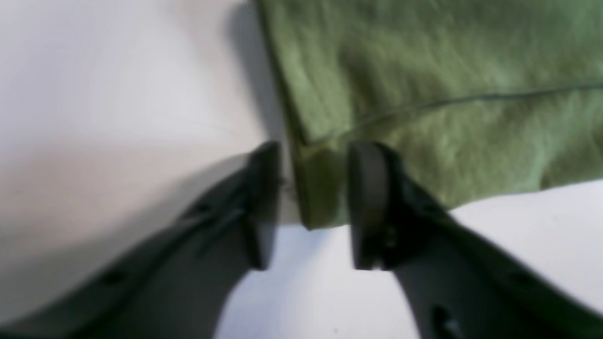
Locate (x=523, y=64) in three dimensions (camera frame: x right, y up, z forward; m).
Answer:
(0.088, 0.042, 0.113)

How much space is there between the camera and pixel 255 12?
0.381 ft

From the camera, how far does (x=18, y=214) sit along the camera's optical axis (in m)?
0.12

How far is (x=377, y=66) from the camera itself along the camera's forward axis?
0.364 feet

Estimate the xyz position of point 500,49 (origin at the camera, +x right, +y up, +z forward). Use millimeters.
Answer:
(78, 47, 112)

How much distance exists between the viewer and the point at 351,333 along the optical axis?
0.13 meters

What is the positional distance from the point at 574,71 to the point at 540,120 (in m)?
0.02

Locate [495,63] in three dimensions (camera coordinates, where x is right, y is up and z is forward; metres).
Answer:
(0.076, 0.041, 0.113)

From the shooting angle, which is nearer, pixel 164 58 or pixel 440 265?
pixel 440 265

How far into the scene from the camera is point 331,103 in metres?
0.11

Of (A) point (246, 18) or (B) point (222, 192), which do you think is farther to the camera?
(A) point (246, 18)

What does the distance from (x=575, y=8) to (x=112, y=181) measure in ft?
0.64

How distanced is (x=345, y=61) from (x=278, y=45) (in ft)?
0.08

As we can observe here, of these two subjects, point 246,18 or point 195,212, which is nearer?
point 195,212

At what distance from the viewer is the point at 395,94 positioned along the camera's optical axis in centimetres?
11.2

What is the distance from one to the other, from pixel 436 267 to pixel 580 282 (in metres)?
0.11

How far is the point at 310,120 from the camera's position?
0.11 metres

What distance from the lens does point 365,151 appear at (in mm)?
92

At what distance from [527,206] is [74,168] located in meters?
0.19

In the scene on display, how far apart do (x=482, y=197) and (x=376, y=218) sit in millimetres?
62

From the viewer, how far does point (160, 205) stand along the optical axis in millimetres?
122
